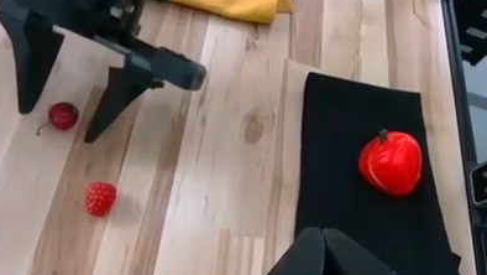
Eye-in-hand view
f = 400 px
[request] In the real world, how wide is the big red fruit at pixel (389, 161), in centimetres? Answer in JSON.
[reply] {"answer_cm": 5.7}
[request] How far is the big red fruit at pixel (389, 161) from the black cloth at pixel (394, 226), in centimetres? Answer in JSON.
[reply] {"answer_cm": 6.2}
